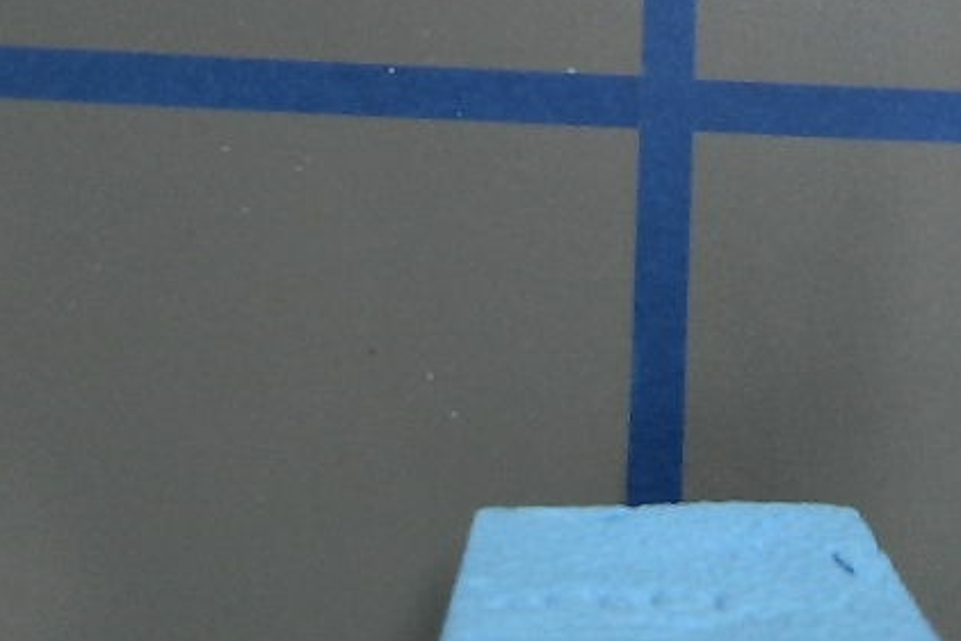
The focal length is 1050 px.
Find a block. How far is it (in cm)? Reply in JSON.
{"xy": [708, 610], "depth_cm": 12.8}
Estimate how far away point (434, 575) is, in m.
0.185
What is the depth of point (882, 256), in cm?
19.2
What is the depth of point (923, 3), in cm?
19.8
